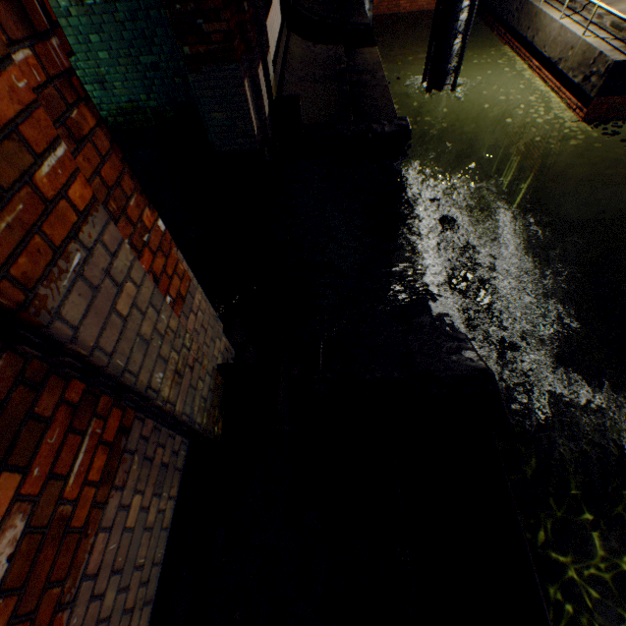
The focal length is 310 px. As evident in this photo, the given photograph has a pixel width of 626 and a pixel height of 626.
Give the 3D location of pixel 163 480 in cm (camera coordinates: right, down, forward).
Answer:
(-86, 96, 179)

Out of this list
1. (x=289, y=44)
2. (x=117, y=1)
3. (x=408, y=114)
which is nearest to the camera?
(x=117, y=1)

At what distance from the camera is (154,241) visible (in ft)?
5.28

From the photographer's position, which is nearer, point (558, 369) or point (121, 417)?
point (121, 417)

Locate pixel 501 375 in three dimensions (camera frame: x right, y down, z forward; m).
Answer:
(4.98, 1.67, 8.32)

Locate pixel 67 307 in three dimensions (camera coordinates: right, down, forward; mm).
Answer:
(-737, -17, 941)

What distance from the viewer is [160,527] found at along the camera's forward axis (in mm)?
1747

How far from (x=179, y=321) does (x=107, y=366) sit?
22.1 inches

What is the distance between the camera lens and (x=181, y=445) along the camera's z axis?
201 centimetres

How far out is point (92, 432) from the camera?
1288mm

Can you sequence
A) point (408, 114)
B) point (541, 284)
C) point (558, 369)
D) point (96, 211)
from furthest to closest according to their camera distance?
point (408, 114)
point (541, 284)
point (558, 369)
point (96, 211)

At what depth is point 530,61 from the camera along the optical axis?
30.4 ft

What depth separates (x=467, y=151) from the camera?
12938 millimetres

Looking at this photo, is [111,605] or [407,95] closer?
[111,605]

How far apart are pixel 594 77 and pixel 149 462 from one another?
10.7m

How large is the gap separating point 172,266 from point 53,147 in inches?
35.9

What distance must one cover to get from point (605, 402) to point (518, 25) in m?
11.3

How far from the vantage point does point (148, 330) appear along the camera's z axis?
1370 millimetres

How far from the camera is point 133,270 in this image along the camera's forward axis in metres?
1.27

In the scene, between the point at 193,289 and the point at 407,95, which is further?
the point at 407,95

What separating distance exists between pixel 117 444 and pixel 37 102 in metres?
1.31

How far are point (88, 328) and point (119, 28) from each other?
5307 millimetres

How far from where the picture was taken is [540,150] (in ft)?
29.4
